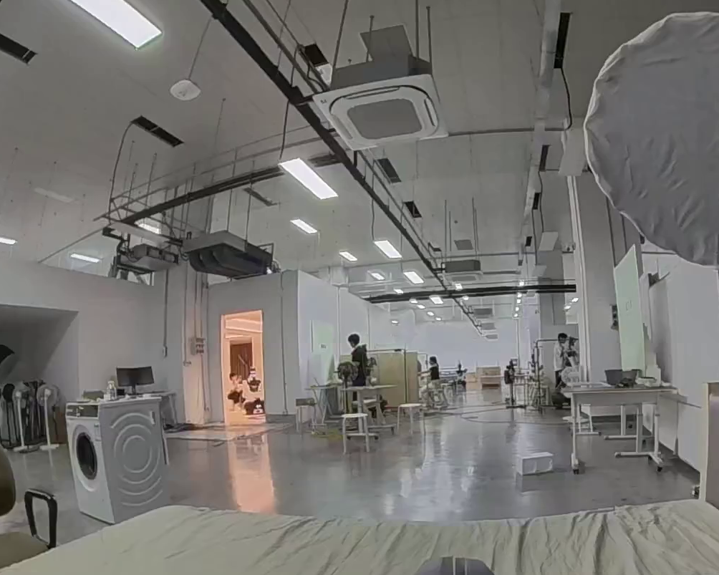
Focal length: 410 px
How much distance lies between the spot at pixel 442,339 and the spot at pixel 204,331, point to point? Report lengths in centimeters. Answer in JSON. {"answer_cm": 482.0}
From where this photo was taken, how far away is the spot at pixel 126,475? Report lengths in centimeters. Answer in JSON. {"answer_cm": 238.1}
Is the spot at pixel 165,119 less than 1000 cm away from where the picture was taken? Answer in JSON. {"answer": true}
